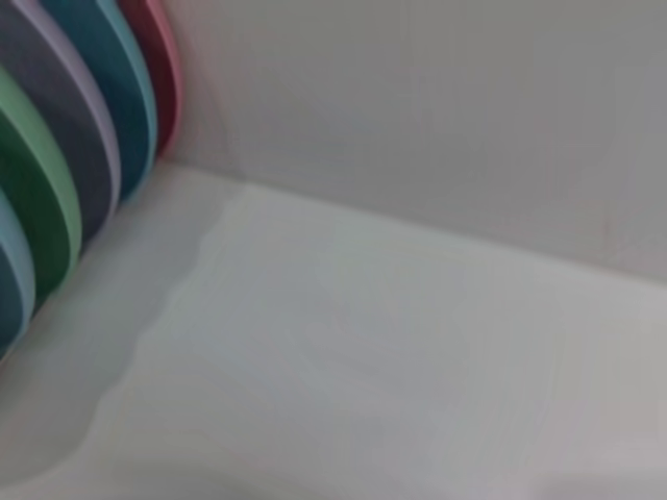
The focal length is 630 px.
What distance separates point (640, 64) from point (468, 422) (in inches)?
7.08

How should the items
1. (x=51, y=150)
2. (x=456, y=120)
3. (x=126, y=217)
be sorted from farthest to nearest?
(x=126, y=217), (x=456, y=120), (x=51, y=150)

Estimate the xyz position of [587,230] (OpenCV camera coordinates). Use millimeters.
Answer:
(136, -11, 350)

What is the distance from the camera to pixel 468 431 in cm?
30.0

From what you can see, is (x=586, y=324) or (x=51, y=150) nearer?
(x=51, y=150)

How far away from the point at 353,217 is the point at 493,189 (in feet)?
0.30

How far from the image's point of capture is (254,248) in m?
0.39

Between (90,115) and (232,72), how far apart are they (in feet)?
0.33

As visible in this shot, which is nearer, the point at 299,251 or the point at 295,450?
the point at 295,450

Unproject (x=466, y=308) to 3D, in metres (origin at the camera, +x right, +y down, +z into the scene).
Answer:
(0.070, 0.032, 0.350)

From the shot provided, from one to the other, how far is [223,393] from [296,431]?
1.71 inches

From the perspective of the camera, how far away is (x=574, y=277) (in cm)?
36.3

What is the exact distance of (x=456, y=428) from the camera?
0.30 meters

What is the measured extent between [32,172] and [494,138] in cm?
21.9

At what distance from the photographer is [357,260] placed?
0.38 m

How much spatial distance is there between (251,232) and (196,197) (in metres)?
0.05

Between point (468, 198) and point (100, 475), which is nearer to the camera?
point (100, 475)

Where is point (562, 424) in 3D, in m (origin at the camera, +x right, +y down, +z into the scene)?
(0.105, 0.082, 0.301)

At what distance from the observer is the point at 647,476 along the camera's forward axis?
11.14 inches

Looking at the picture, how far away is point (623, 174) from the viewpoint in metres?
0.32

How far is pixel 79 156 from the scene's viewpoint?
304mm

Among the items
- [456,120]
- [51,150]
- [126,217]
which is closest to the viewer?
[51,150]

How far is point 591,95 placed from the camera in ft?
0.97
